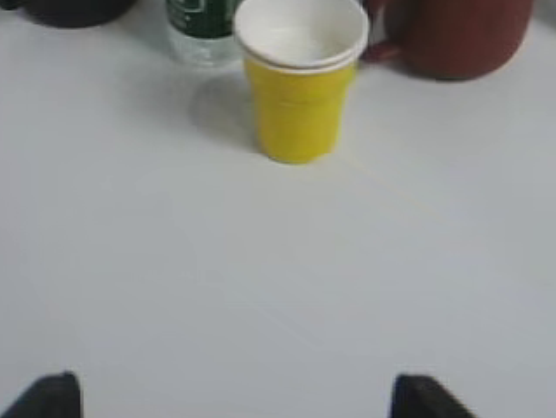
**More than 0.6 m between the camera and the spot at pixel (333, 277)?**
No.

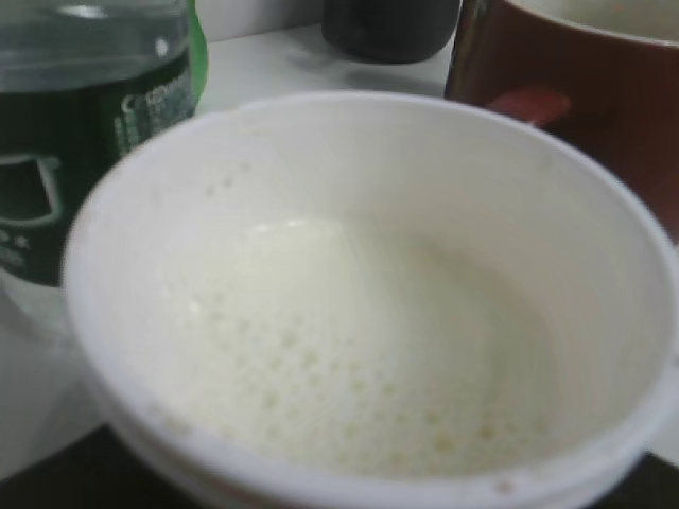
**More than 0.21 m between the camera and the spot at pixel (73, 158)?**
No.

